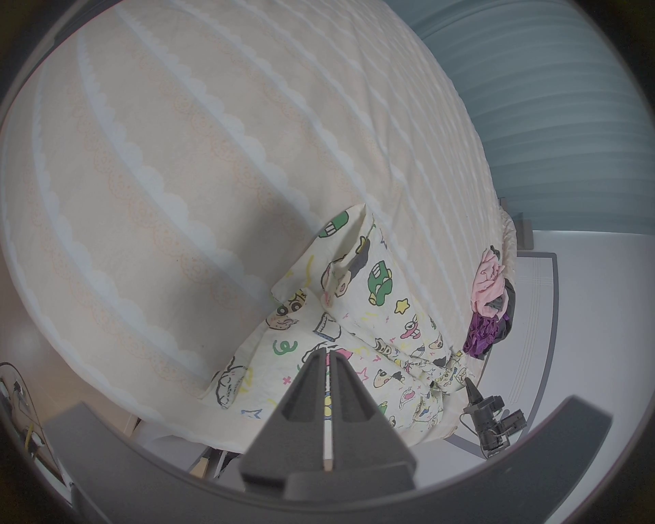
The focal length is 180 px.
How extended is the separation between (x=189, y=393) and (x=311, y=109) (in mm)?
290

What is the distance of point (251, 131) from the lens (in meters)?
0.123

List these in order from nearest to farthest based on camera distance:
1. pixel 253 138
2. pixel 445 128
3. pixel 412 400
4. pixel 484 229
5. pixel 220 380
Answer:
pixel 220 380 < pixel 253 138 < pixel 412 400 < pixel 445 128 < pixel 484 229

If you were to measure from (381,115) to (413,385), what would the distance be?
16.75 inches

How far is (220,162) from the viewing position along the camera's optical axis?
11.3cm

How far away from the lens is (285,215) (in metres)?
0.144

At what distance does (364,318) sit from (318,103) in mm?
237

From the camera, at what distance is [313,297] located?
0.460ft

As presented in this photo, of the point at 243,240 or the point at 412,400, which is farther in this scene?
the point at 412,400

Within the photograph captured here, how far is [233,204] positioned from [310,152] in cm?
8.9

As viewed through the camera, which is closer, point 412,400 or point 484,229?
point 412,400

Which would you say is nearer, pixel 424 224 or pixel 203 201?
pixel 203 201

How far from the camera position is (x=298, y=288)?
152 millimetres

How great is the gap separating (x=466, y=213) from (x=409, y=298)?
38.5cm

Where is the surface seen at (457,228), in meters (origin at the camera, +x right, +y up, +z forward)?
(0.305, 0.079, 0.353)

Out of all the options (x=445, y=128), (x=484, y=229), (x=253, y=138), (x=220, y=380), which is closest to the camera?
(x=220, y=380)

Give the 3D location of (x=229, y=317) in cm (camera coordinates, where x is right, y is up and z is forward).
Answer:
(-7.4, -4.2, 12.2)

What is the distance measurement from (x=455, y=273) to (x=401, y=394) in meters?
0.280

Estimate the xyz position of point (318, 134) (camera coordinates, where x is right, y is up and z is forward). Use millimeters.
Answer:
(-8, 131, 157)

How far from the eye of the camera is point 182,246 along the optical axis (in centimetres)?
10.4

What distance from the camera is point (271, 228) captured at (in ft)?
0.454

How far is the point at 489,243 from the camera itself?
59.5cm

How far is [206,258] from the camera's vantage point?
11.3cm
